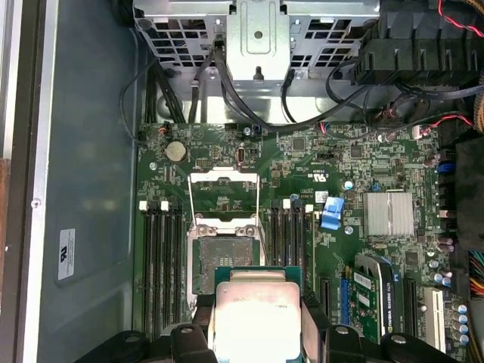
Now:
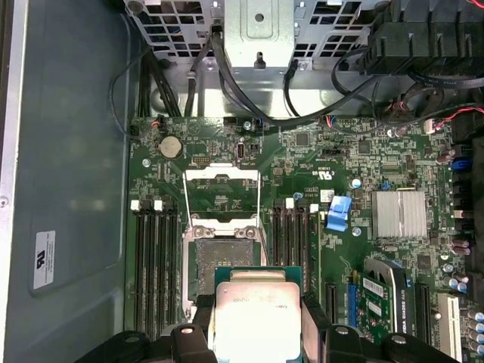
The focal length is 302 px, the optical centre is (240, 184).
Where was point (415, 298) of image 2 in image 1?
[403, 292]
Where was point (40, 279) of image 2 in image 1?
[63, 271]
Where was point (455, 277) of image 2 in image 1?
[440, 273]
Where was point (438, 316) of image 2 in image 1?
[424, 308]
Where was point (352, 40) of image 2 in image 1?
[344, 52]
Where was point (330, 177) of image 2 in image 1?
[324, 179]
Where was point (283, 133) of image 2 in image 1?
[281, 138]
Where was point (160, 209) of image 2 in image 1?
[166, 209]
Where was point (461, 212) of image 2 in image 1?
[446, 212]
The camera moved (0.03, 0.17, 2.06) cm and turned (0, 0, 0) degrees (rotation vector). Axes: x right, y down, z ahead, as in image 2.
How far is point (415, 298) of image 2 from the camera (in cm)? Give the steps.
In image 1: (403, 292)
Lens distortion: small
Corrected for the turn = (403, 292) rotated by (0, 0, 0) degrees = (403, 292)
Shift in x = 403 - 415 = -12 px
Pixels from centre = 403 - 240 = 163 px
Depth = (focal length * move right - pixels from centre * move ahead) / shift = (302 * 0.03 - 163 * 2.06) / (-12) = (9.06 - 335.78) / (-12) = -326.72 / (-12) = 27.2 cm
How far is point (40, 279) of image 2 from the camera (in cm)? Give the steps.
In image 1: (63, 271)
Lens distortion: small
Corrected for the turn = (63, 271) rotated by (0, 0, 0) degrees = (63, 271)
Shift in x = 63 - 40 = 23 px
Pixels from centre = 63 - 240 = -177 px
Depth = (focal length * move right - pixels from centre * move ahead) / shift = (302 * 0.03 - (-177) * 2.06) / 23 = (9.06 - (-364.62)) / 23 = 373.68 / 23 = 16.2 cm
